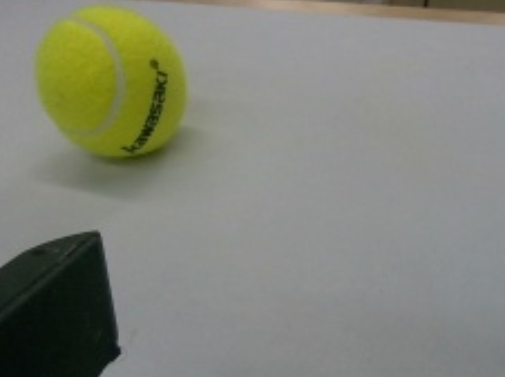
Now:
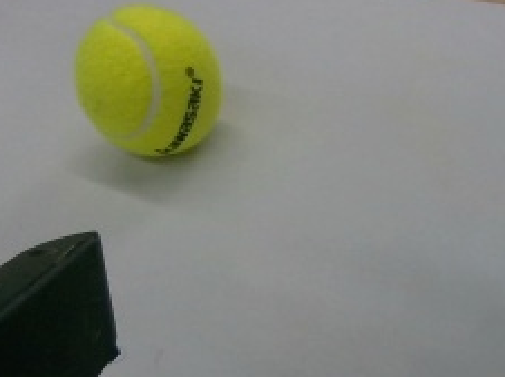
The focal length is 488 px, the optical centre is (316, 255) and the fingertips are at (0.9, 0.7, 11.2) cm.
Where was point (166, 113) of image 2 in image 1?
[132, 105]
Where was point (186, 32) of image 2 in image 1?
[148, 28]
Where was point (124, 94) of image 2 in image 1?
[87, 85]
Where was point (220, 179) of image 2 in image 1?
[189, 175]
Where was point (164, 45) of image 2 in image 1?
[127, 37]
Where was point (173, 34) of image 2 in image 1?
[135, 28]
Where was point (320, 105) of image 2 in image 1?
[285, 109]
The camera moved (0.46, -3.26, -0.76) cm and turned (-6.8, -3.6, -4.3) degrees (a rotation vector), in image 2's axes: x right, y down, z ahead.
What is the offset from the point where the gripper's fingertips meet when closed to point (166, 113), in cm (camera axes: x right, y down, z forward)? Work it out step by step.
Match in image 1: (132, 105)
Lens distortion: small
Corrected for the turn = (132, 105) rotated by (6.8, 3.6, 4.3) degrees = (173, 30)
Shift in y = 30 − 113 = -83 px
Pixels from centre = 30 − 255 = -225 px
Depth = (focal length × move down − pixels from centre × move ahead) / shift = (488 × (-3.26) − (-225) × (-0.76)) / (-83) = (-1590.88 − 171) / (-83) = -1761.88 / (-83) = 21.2 cm
Right of the camera = (x − centre x) × depth / focal length = (166 − 316) × 21.2 / 488 = -6.5 cm
Down from the camera = (y − centre y) × depth / focal length = (113 − 255) × 21.2 / 488 = -6.2 cm
From the fingertips = (right, down, depth) − fingertips = (-6.5, -6.2, 21.2) − (0.9, 0.7, 11.2) = (-7.4, -6.9, 10.0) cm
If I closed now, would that point be between the fingertips? no
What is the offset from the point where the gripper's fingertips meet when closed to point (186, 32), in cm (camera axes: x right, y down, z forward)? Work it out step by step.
Match in image 1: (148, 28)
Lens distortion: small
Corrected for the turn = (148, 28) rotated by (6.8, 3.6, 4.3) degrees = (192, -53)
Shift in y = -53 − 32 = -85 px
Pixels from centre = -53 − 255 = -308 px
Depth = (focal length × move down − pixels from centre × move ahead) / shift = (488 × (-3.26) − (-308) × (-0.76)) / (-85) = (-1590.88 − 234.08) / (-85) = -1824.96 / (-85) = 21.5 cm
Right of the camera = (x − centre x) × depth / focal length = (186 − 316) × 21.5 / 488 = -5.7 cm
Down from the camera = (y − centre y) × depth / focal length = (32 − 255) × 21.5 / 488 = -9.8 cm
From the fingertips = (right, down, depth) − fingertips = (-5.7, -9.8, 21.5) − (0.9, 0.7, 11.2) = (-6.6, -10.5, 10.3) cm
If I closed now, would that point be between the fingertips? no
